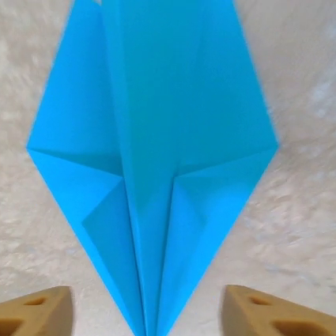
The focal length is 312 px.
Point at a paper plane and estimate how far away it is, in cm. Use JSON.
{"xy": [148, 157], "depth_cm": 15.2}
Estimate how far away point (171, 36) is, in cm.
14.9
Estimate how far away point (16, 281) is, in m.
0.193
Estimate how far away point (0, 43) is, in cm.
19.9
